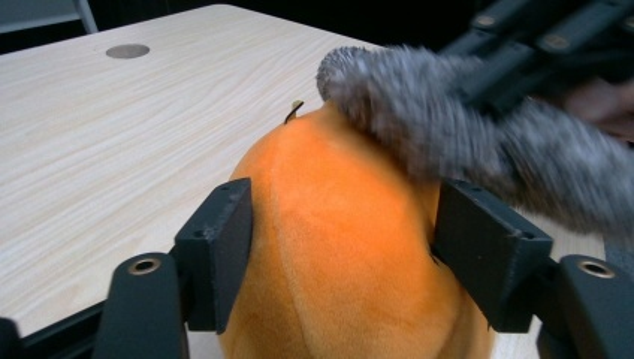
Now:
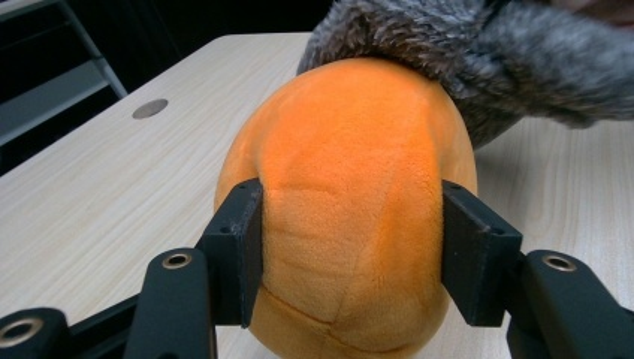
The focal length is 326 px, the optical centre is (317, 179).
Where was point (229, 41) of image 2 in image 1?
[228, 11]
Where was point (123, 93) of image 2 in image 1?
[93, 29]
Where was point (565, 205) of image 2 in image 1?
hidden
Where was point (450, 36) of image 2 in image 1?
moved
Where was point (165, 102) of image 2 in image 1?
[146, 49]
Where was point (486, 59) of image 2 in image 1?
moved
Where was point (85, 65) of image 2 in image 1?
out of view
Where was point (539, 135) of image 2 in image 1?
hidden
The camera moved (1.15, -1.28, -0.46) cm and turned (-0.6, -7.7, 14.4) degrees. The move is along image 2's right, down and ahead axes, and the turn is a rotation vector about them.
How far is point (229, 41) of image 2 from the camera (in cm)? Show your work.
In image 1: (228, 11)
Lens distortion: small
With the camera's turn undone = (228, 11) rotated by (0.6, 7.7, -14.4) degrees = (235, 34)
Shift in y = 34 - 41 = -7 px, too small to triangulate
Depth by eye ≈ 58.3 cm
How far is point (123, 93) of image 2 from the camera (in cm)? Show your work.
In image 1: (93, 29)
Lens distortion: small
With the camera's turn undone = (93, 29) rotated by (0.6, 7.7, -14.4) degrees = (124, 88)
Shift in y = 88 - 93 = -5 px, too small to triangulate
Depth by eye ≈ 185.1 cm
